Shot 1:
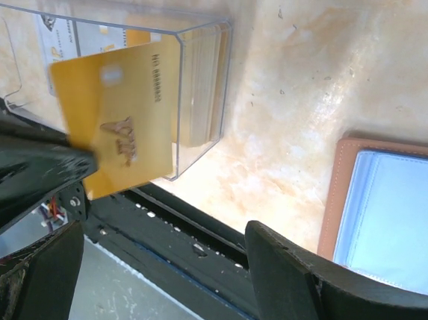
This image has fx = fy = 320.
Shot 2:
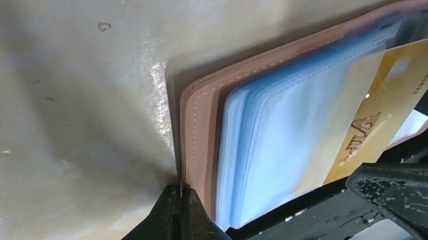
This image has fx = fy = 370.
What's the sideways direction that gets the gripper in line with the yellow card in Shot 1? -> Left
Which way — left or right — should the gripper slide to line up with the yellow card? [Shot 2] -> Right
